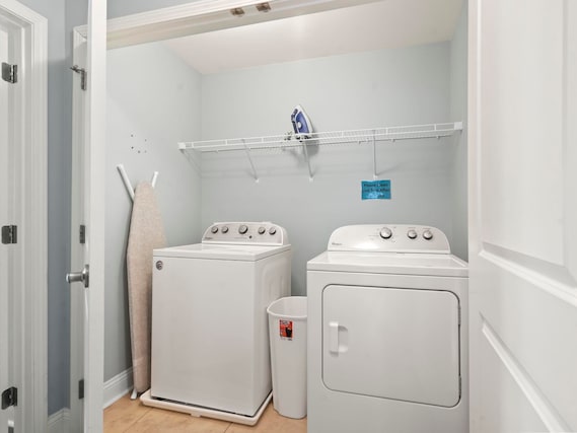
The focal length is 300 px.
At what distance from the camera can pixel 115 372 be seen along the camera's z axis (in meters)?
1.93

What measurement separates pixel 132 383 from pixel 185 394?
1.63ft

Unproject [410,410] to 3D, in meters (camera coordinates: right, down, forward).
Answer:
(0.55, 0.87, 1.31)

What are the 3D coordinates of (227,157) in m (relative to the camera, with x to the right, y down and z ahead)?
(-0.56, -0.55, 2.77)

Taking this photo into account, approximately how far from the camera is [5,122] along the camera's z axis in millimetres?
1419

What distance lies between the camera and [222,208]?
9.19ft

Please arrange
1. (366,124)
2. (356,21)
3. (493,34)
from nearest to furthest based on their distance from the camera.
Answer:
1. (493,34)
2. (356,21)
3. (366,124)

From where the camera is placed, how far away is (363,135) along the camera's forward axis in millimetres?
2323

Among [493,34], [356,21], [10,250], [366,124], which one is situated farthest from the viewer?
[366,124]

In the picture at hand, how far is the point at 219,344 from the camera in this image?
1.75 metres

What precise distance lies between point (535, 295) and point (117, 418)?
7.10 feet

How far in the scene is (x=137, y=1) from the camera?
4.58ft

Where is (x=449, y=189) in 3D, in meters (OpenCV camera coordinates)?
(1.25, -0.21, 2.24)

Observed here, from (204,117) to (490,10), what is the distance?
2.62 meters

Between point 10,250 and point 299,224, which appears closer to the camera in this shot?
point 10,250

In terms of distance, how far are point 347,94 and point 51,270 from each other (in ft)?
7.64

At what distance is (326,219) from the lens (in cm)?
251

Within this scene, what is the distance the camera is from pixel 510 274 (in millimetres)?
529

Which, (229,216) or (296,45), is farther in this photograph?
(229,216)

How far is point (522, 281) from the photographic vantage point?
475 mm

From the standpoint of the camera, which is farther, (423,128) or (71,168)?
(423,128)

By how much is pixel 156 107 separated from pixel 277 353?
78.8 inches

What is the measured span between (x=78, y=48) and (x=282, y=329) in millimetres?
1814
